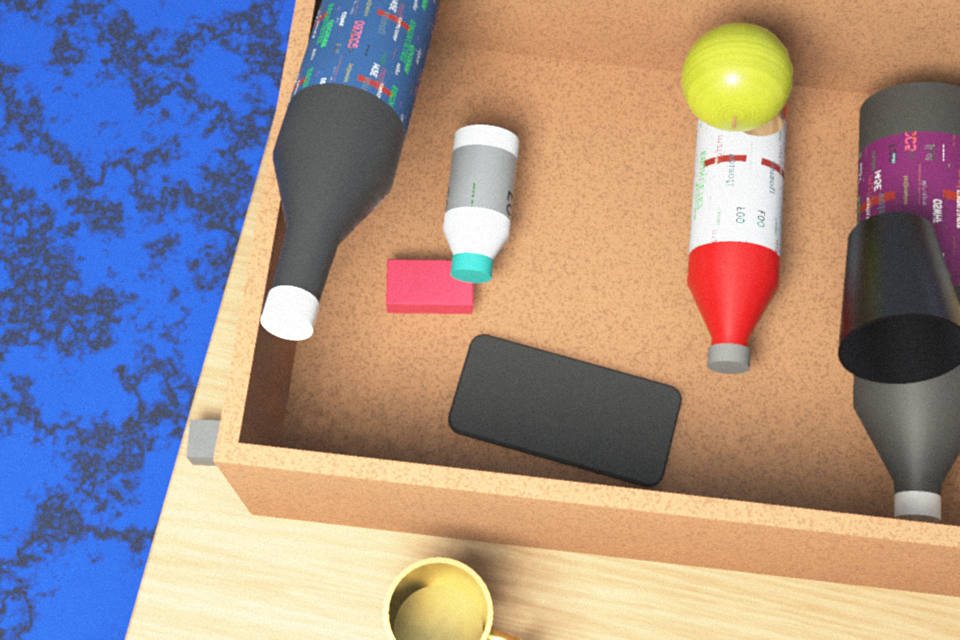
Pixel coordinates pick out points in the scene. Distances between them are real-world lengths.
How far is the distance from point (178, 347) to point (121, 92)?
43.1 centimetres

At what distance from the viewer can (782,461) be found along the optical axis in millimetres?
970

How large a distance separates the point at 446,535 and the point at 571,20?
39.4 centimetres

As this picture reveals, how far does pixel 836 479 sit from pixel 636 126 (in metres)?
0.309

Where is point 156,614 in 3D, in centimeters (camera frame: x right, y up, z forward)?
(-22.2, -20.2, 92.6)

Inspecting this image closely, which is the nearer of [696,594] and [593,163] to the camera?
[696,594]

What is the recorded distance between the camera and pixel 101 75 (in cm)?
210.4

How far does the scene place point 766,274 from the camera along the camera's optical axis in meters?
0.952

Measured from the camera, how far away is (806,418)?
0.981 m

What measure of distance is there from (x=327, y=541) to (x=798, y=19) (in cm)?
50.5

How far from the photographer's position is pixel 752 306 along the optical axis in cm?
95.2

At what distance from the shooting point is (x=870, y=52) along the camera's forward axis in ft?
3.317

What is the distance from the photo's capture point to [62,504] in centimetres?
188.6

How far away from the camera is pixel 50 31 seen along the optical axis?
2126mm

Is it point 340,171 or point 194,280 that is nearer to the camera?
point 340,171

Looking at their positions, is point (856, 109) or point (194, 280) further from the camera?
point (194, 280)

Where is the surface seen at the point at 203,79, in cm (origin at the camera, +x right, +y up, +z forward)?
(-43.2, 37.5, 210.6)
